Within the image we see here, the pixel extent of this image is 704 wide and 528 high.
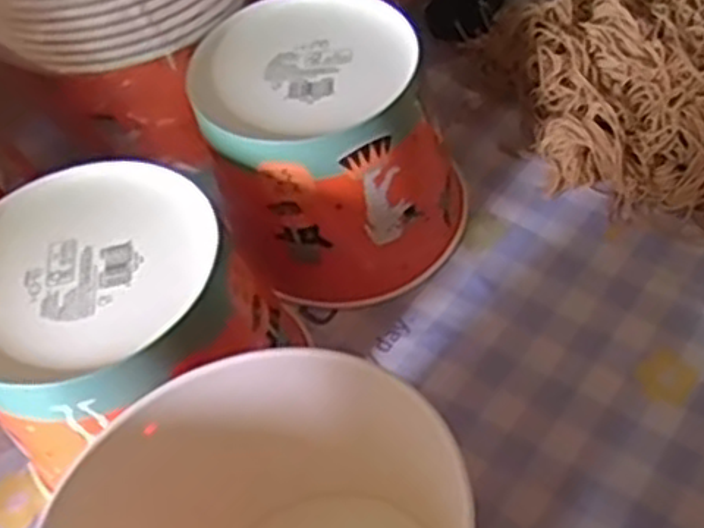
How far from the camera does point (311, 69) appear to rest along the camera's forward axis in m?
0.521

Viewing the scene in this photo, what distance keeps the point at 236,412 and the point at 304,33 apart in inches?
9.59

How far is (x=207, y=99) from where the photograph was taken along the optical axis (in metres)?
0.510

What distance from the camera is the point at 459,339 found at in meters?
0.537

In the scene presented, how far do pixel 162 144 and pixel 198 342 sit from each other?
21.8 cm

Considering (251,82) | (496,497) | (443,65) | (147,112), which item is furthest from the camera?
(443,65)

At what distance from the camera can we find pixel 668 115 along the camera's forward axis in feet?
1.817

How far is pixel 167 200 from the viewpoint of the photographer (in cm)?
46.8

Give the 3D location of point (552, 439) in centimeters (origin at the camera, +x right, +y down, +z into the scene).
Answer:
(11.4, 10.0, 48.3)

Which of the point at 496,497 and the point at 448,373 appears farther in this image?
the point at 448,373

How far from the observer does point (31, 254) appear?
0.469m

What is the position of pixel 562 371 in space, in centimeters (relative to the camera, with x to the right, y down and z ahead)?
(12.6, 6.5, 50.7)

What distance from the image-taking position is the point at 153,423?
40.2 centimetres

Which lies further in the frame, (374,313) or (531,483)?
(374,313)

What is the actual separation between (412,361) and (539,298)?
8.9 cm

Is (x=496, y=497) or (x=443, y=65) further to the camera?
(x=443, y=65)

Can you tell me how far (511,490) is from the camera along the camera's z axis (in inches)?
18.52

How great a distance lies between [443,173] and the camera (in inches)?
21.67

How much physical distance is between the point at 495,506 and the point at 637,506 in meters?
0.078

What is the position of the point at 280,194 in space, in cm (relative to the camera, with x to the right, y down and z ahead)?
(-3.8, -4.0, 50.7)

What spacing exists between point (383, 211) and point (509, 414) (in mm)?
140

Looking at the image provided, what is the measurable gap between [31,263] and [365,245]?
0.175 meters

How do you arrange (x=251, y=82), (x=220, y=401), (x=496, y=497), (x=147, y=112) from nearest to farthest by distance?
(x=220, y=401) < (x=496, y=497) < (x=251, y=82) < (x=147, y=112)
